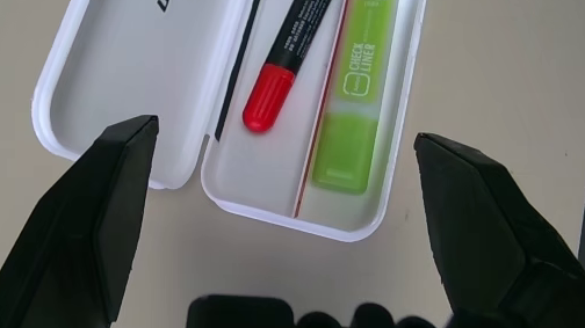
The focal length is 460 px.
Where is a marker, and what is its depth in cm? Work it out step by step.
Location: (300, 17)
Endpoints: (286, 19), (314, 32)
Apparent size = sqrt((314 - 286)^2 + (32 - 19)^2) = 31 px
Actual size ≈ 1.6 cm
Distance = focal length * actual size / apparent size = 460 * 1.6 / 31 = 23.7 cm
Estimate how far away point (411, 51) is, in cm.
22.4
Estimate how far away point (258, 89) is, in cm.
22.8
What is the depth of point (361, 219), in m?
0.207
